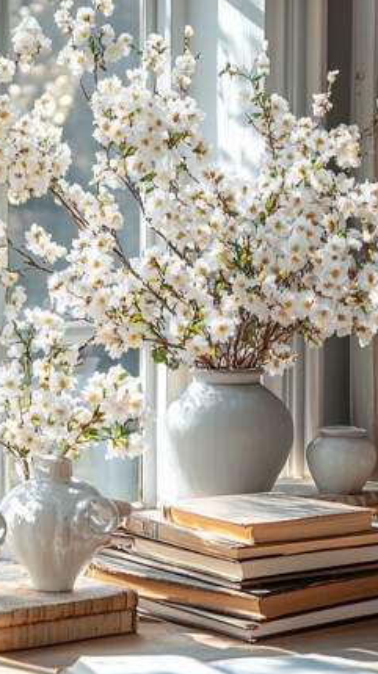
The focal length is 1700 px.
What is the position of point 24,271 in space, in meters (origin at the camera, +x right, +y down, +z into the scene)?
(-0.27, -0.11, 2.78)

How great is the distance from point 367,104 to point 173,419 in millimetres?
647

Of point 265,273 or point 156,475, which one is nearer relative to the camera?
point 265,273

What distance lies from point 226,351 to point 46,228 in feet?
1.31

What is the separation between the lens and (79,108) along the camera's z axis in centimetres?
282

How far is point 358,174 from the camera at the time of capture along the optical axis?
2.86 m

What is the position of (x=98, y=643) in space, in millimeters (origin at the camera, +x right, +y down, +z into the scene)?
(-119, 400, 2266)

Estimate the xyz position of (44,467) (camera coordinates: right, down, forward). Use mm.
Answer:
(-195, 177, 2329)

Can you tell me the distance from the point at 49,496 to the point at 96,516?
7 cm

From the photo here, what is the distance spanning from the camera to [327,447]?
267 centimetres

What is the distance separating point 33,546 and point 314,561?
1.28 feet

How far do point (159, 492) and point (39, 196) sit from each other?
0.57 metres

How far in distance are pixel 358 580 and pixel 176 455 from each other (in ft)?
1.18

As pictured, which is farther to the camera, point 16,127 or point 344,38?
point 344,38

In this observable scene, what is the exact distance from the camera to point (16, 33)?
2393 millimetres

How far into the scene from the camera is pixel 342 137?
253cm

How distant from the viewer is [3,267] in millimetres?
2566

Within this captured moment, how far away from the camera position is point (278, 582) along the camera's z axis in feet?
7.69

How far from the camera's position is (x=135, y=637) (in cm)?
231

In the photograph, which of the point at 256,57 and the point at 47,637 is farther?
the point at 256,57

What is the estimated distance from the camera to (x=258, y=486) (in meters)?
2.59
